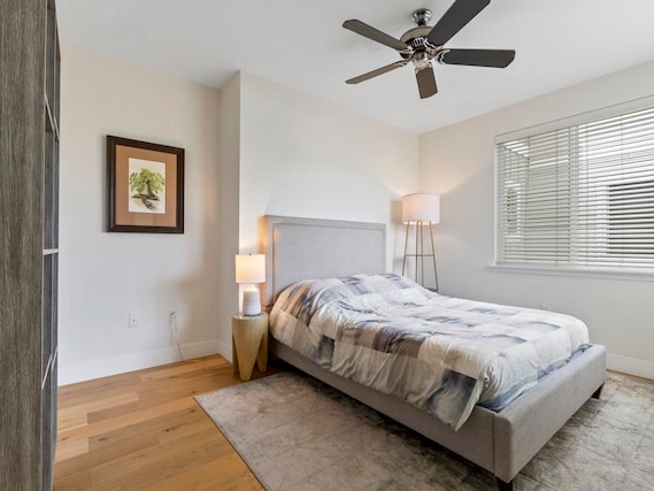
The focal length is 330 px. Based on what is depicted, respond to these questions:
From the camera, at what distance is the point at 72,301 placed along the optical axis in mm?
2669

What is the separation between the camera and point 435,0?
202 cm

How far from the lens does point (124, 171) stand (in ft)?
9.38

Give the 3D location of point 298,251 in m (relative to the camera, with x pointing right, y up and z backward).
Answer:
(-0.27, -0.05, -3.19)

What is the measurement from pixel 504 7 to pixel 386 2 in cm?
75

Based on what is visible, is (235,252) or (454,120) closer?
(235,252)

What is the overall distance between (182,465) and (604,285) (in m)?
3.48

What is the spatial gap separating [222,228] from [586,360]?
3.05 meters

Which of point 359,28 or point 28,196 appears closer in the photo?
point 28,196

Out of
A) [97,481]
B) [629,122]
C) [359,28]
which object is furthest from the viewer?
[629,122]

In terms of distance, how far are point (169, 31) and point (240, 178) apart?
3.78ft

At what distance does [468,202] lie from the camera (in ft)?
12.8

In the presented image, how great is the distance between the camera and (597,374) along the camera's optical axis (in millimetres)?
2115

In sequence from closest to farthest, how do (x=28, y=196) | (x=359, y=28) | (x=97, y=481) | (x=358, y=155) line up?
1. (x=28, y=196)
2. (x=97, y=481)
3. (x=359, y=28)
4. (x=358, y=155)

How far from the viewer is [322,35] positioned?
7.99ft

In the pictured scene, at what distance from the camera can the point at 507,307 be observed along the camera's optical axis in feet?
8.60

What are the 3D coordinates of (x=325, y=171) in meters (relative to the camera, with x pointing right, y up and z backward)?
(-0.01, 0.79, -3.58)

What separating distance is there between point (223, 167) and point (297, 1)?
5.31ft

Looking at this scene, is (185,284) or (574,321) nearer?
(574,321)

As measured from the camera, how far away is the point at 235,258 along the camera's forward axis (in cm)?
298

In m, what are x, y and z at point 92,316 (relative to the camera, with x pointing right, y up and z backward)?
(-1.86, -0.57, -2.75)

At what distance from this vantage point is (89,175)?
274 centimetres

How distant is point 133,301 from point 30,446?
221 centimetres
